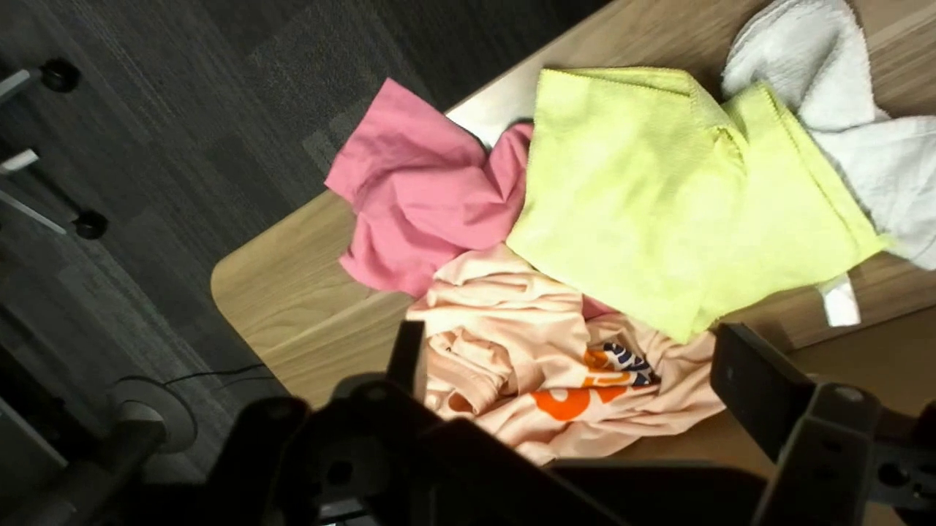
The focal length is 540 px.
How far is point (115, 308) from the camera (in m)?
1.676
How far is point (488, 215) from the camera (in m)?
0.420
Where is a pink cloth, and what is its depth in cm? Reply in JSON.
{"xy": [432, 197], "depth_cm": 41.5}
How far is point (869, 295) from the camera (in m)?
0.411
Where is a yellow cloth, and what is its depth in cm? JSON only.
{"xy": [657, 197], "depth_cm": 38.3}
